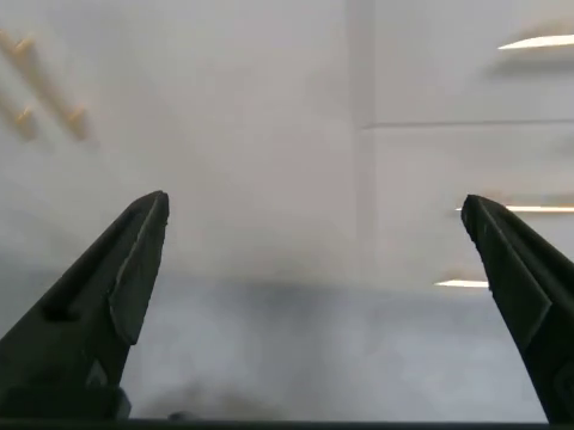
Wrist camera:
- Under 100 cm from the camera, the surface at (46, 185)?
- yep
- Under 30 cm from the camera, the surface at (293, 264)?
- nope
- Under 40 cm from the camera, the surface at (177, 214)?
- nope
